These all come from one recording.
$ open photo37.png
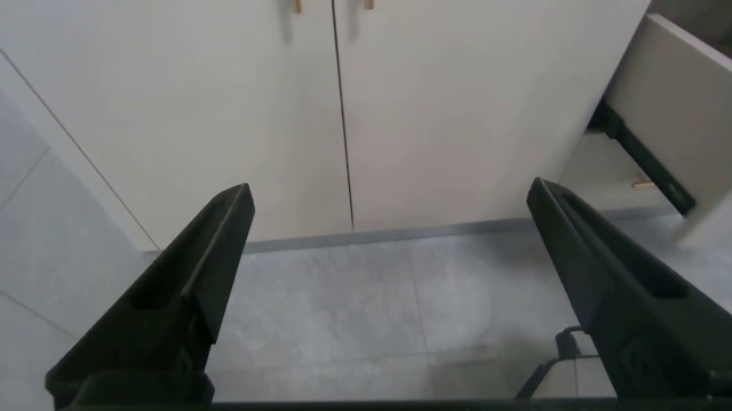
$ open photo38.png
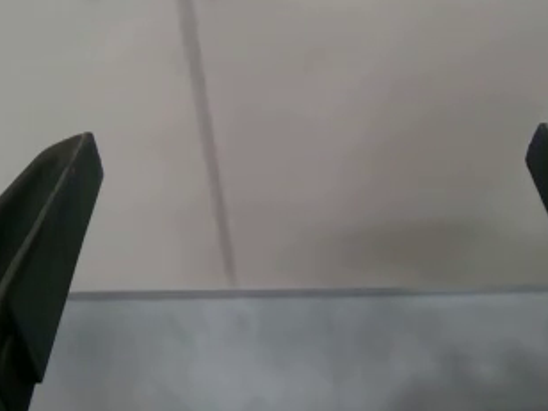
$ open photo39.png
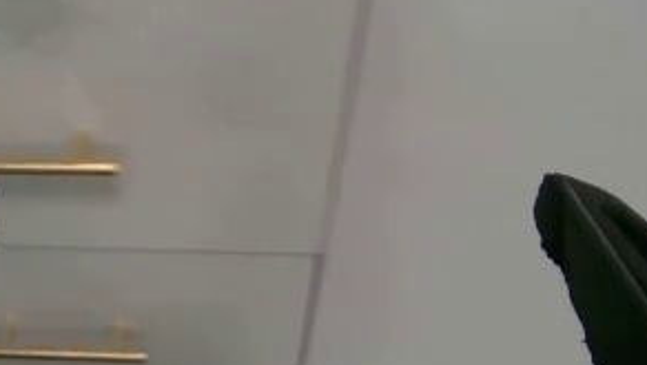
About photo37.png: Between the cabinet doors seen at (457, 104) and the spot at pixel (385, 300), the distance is 462 millimetres.
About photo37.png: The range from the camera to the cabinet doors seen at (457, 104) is 571 millimetres.
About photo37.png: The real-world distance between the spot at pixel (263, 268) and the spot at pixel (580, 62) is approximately 759 millimetres.
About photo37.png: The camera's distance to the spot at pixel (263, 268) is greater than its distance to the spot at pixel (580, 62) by 358 millimetres.
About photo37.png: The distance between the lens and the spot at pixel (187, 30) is 447 millimetres.
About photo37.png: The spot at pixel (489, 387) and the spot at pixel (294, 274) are 485 millimetres apart.
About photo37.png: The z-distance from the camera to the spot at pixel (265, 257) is 914 millimetres.
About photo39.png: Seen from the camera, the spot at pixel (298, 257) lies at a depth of 572 millimetres.
